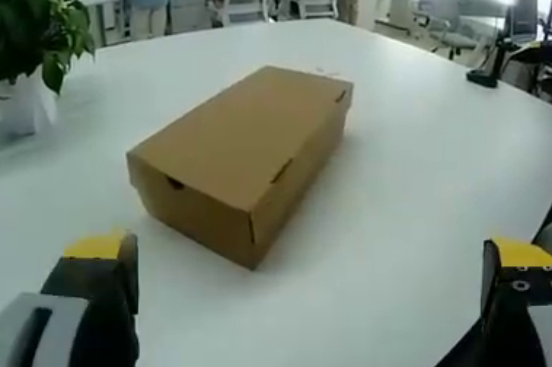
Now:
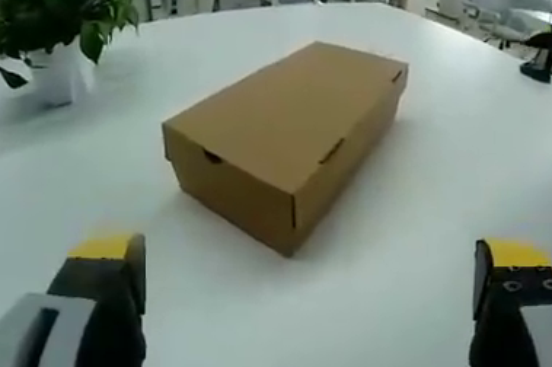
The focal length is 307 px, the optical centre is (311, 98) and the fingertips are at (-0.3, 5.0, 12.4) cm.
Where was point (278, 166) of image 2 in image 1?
[235, 187]
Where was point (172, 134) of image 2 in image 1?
[136, 162]
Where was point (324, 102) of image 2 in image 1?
[273, 126]
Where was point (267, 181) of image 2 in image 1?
[225, 201]
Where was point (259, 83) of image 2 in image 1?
[215, 110]
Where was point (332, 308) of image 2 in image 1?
[296, 313]
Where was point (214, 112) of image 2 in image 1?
[174, 140]
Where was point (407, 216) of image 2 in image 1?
[359, 226]
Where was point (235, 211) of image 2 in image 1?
[198, 231]
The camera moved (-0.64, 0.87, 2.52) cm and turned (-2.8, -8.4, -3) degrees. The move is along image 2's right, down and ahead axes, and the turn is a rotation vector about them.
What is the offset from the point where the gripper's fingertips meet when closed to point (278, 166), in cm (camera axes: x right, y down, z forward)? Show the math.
Same point in image 1: (235, 187)
Lens distortion: small
Without the rotation = (235, 187) rotated by (2.8, 8.4, 3) degrees = (278, 166)
Shift in x = 278 - 278 = 0 px, too small to triangulate
Depth: about 23.0 cm
Right of the camera = (x - centre x) * depth / focal length = (278 - 311) * 23.0 / 307 = -2.5 cm
Down from the camera = (y - centre y) * depth / focal length = (166 - 98) * 23.0 / 307 = 5.1 cm
From the fingertips = (right, down, depth) - fingertips = (-2.5, 5.1, 23.0) - (-0.3, 5.0, 12.4) = (-2.2, 0.1, 10.6) cm
Between the fingers? no
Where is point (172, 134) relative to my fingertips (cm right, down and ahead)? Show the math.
Same point in image 1: (136, 162)
Lens distortion: too large to triangulate
Depth: about 26.6 cm
Right of the camera: about -13.0 cm
Down from the camera: about 3.4 cm
From the fingertips = (right, down, depth) - fingertips = (-13.0, 3.4, 26.6) - (-0.3, 5.0, 12.4) = (-12.7, -1.6, 14.2) cm
Between the fingers? no
